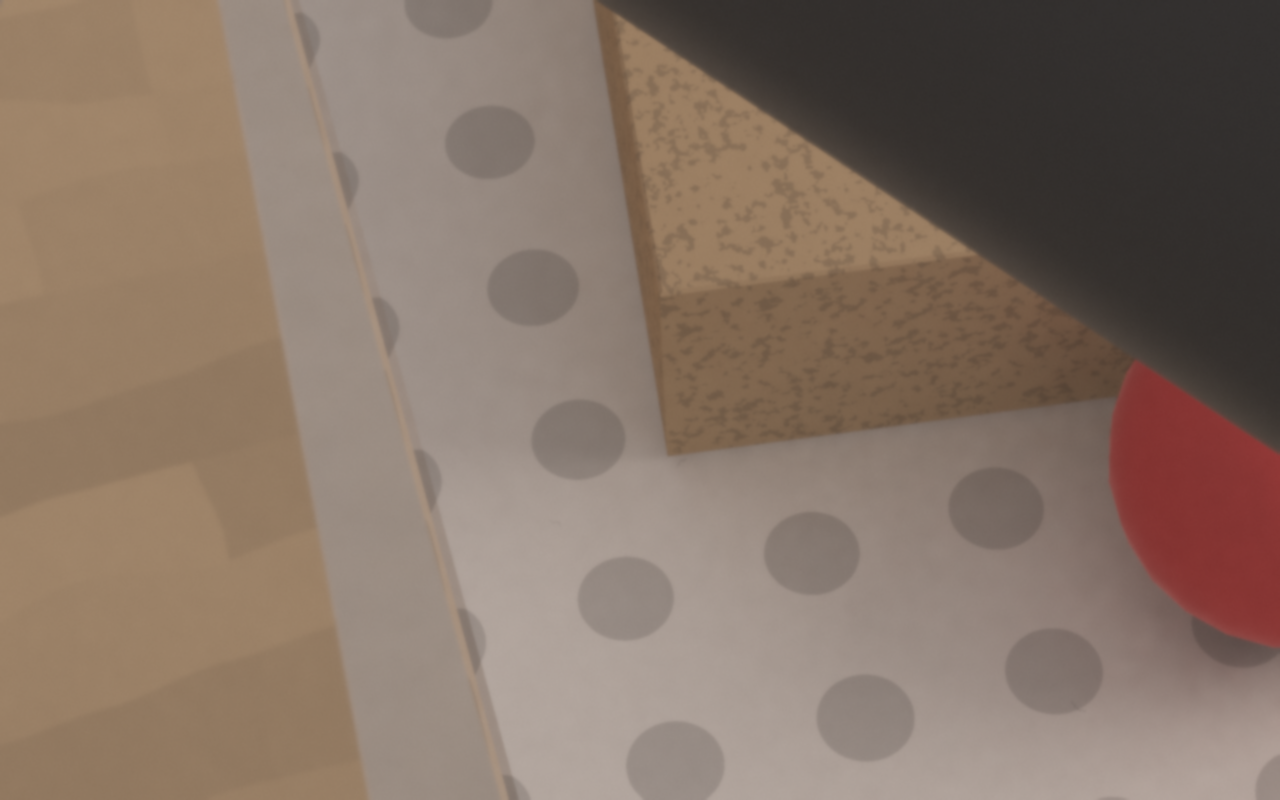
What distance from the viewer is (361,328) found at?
4.463ft

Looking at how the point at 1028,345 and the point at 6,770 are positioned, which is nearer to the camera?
the point at 1028,345

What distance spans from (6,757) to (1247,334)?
1600 mm

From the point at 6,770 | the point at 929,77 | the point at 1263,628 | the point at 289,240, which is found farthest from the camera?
the point at 6,770

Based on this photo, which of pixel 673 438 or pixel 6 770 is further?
pixel 6 770

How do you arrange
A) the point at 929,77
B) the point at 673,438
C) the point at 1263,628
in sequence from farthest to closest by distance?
the point at 673,438, the point at 1263,628, the point at 929,77

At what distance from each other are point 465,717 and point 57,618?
389 millimetres

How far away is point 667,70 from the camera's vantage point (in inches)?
36.83

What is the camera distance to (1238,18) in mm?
327

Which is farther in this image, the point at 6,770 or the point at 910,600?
the point at 6,770

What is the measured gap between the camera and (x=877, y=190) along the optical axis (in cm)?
91.7

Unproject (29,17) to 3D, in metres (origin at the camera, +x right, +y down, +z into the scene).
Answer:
(-0.299, -0.187, 2.107)

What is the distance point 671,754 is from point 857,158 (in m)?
0.55

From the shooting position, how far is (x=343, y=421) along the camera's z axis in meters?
1.40

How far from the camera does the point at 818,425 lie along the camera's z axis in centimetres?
95.9

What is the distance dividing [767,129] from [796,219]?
0.02 m

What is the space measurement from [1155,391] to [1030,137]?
1.814 feet

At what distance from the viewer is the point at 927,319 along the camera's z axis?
928mm

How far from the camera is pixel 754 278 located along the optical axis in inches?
35.68

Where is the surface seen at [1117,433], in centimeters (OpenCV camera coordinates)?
(10.1, 0.7, 90.7)

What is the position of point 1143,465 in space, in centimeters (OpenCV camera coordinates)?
(10.4, 1.4, 89.3)

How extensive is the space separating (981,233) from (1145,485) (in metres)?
0.53

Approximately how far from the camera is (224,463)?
1969mm
